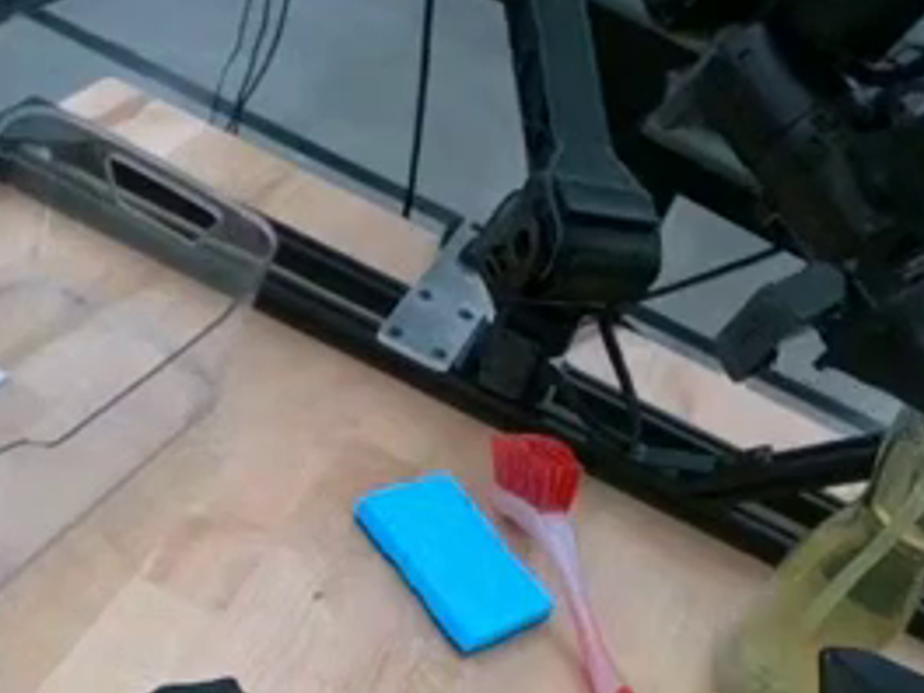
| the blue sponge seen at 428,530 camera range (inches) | 24.3 |
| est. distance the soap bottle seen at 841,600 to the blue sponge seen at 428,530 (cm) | 21.4 |
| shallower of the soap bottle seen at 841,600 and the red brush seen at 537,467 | soap bottle |
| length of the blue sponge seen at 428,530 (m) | 0.107 |
